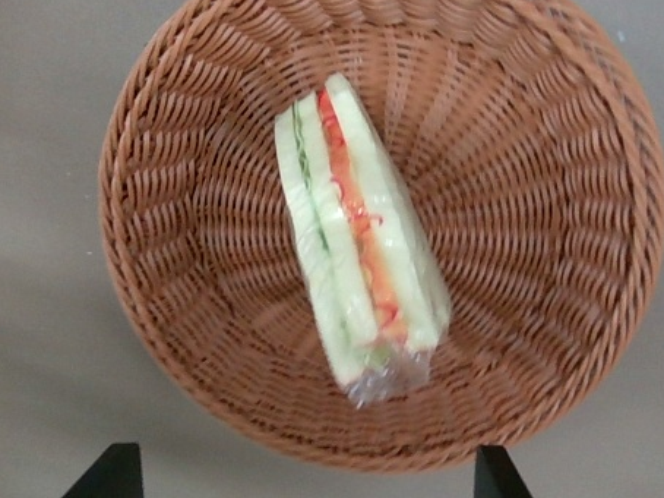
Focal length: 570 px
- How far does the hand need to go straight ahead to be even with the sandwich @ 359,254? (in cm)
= 9.1
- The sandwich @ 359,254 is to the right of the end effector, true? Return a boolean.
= true
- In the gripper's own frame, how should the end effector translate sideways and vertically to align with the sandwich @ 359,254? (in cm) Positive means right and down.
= [1.4, -4.5]
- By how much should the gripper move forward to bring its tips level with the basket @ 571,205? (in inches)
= 6.4
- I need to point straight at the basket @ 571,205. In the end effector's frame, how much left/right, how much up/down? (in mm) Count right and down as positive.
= [133, -62]
